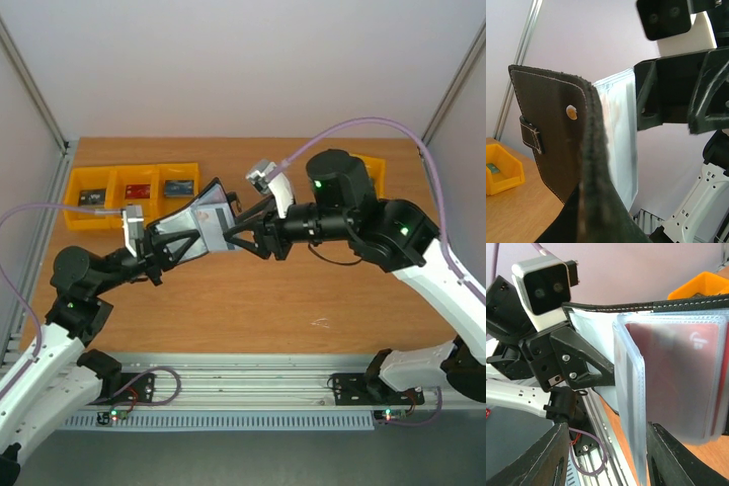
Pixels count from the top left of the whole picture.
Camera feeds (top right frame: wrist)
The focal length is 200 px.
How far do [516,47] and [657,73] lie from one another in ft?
2.613

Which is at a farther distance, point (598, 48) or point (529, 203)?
point (598, 48)

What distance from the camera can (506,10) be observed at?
693 millimetres

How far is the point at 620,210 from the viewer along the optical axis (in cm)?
6.5

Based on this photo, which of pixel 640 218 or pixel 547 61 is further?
pixel 547 61

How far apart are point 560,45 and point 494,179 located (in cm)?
56.3

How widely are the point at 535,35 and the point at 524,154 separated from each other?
529 mm

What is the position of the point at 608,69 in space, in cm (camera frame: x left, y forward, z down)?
(-0.4, 77.9, -20.4)

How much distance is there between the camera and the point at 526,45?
823 millimetres

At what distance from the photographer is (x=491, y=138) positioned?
862 millimetres

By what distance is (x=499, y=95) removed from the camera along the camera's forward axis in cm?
83.3

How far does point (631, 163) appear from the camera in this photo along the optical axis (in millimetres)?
130

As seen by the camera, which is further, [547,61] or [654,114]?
[547,61]

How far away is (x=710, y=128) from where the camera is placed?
148 millimetres

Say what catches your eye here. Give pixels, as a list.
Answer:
- holder (554, 136)

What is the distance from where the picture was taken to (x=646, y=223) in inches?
29.17

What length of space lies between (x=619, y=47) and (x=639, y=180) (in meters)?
0.520

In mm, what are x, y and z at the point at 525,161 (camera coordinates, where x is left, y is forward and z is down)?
(342, 805, 166)
